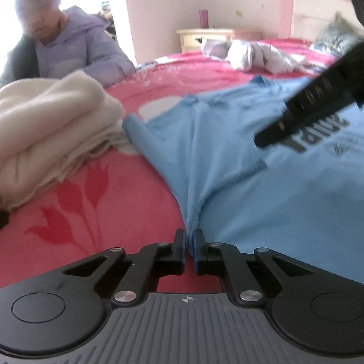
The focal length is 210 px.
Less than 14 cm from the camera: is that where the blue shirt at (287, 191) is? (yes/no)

no

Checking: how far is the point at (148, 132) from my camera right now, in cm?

about 26.4 cm

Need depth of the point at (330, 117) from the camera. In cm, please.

about 28.0 cm

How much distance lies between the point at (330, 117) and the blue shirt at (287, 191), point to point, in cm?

about 21.3 cm

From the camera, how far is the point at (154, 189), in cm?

about 21.5 cm

